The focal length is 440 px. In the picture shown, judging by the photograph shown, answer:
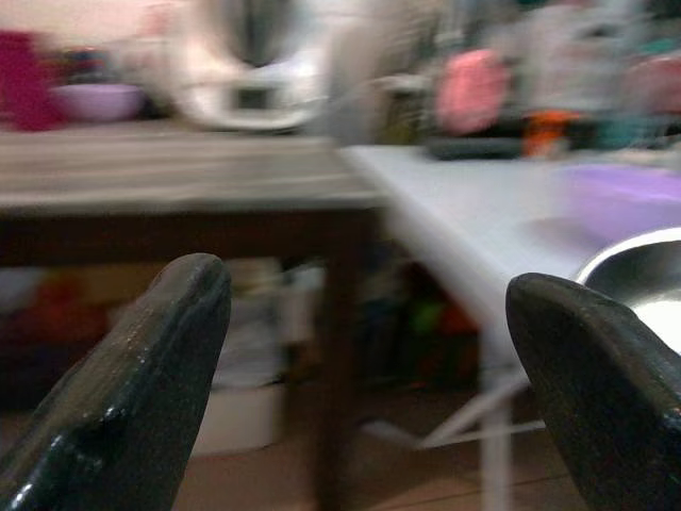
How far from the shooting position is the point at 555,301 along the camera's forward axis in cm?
8.4

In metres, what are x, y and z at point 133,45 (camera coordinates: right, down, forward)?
(-0.460, -0.451, 0.930)

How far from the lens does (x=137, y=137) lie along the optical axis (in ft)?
2.500

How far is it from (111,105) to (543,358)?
0.969 metres

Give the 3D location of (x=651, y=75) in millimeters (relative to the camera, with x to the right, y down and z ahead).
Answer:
(660, -385, 932)

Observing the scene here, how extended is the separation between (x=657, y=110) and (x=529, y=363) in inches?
45.49

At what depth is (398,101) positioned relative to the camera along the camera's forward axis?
0.988 m

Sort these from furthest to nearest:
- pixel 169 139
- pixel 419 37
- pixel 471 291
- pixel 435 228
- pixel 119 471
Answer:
pixel 419 37 → pixel 169 139 → pixel 435 228 → pixel 471 291 → pixel 119 471

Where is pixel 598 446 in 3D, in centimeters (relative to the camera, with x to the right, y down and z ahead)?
(4.1, 3.1, 6.9)

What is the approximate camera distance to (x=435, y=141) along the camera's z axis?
0.772m

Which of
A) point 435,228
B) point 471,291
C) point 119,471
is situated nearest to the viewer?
point 119,471

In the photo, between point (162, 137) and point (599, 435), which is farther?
point (162, 137)

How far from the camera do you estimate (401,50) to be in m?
0.960

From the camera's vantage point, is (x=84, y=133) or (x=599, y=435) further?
(x=84, y=133)

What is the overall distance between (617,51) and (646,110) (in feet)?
0.534

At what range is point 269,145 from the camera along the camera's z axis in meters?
0.765

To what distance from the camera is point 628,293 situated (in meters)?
0.225

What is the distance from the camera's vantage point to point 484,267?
0.384 meters

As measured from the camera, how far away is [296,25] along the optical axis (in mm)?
856

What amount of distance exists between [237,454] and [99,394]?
102.7 centimetres

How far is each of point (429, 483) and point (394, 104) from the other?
2.814ft

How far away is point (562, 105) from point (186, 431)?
1037 mm

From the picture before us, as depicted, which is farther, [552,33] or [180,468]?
[552,33]
